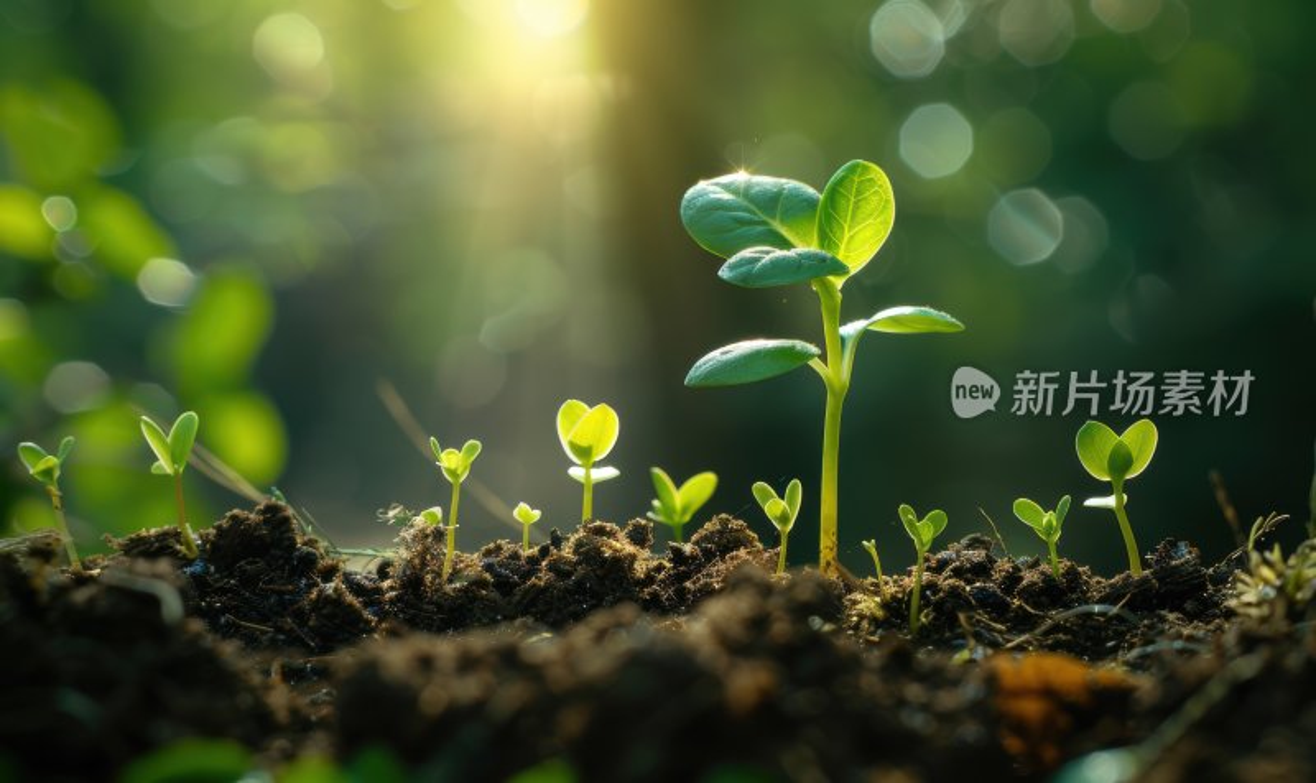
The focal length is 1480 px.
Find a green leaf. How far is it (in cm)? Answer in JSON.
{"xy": [778, 267], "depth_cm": 34.0}
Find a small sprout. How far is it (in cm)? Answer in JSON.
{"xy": [1117, 469], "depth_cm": 37.6}
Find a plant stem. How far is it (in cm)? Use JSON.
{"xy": [831, 425], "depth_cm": 38.0}
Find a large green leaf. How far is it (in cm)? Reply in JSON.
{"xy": [750, 213], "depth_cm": 38.0}
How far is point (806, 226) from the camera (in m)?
0.380
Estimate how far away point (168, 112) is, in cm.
36.9
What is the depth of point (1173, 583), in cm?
36.5
